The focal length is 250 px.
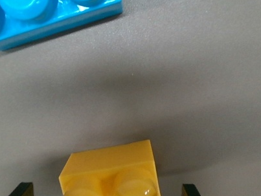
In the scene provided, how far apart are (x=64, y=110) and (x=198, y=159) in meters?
0.109

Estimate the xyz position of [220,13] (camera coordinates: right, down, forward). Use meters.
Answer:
(0.063, -0.060, 0.176)

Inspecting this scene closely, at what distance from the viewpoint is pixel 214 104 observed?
188mm

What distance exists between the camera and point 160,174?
19.8 cm

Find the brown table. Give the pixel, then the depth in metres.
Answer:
[239, 66], 0.183 metres

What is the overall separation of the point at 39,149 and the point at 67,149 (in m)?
0.021

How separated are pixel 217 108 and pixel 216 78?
0.022 meters

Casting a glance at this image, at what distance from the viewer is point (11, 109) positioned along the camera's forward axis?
0.185m

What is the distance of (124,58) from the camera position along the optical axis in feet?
0.592

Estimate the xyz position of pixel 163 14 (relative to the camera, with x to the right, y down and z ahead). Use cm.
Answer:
(2.3, -5.9, 17.6)

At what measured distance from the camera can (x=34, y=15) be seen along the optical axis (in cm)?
12.5

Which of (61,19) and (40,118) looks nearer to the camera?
(61,19)

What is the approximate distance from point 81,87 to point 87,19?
49mm

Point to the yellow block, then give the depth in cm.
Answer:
(109, 185), 15.8 cm

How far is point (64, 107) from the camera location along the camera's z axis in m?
0.186

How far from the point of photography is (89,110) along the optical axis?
7.37 inches

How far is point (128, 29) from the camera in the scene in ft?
0.581

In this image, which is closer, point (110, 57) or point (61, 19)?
point (61, 19)
